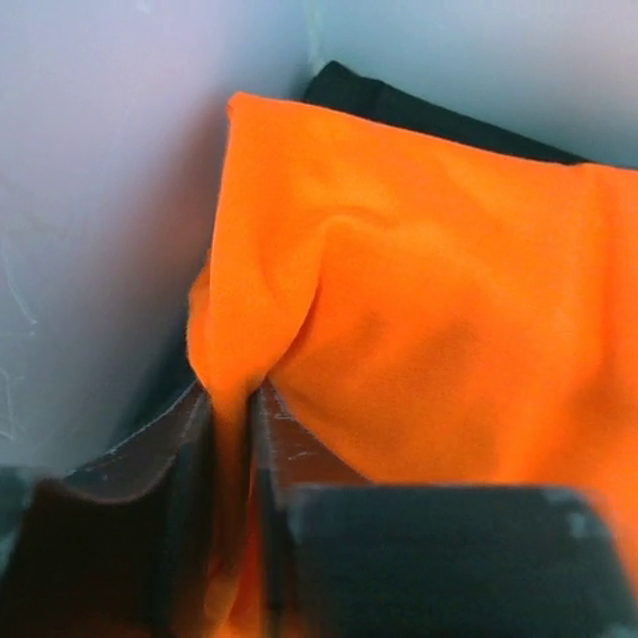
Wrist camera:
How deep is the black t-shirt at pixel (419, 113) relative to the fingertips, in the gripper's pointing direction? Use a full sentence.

Along the tool axis, the black t-shirt at pixel (419, 113) sits beyond the tool tip by 10.5cm.

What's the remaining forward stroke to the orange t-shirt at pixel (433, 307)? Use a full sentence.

Measured along the approach axis, the fingertips are short of the orange t-shirt at pixel (433, 307) by 2.7cm.

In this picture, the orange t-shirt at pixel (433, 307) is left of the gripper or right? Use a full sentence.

To grasp the orange t-shirt at pixel (433, 307), the jaws have to slide right.

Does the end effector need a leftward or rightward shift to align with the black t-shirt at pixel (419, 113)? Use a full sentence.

The side of the gripper that the black t-shirt at pixel (419, 113) is on is the right.

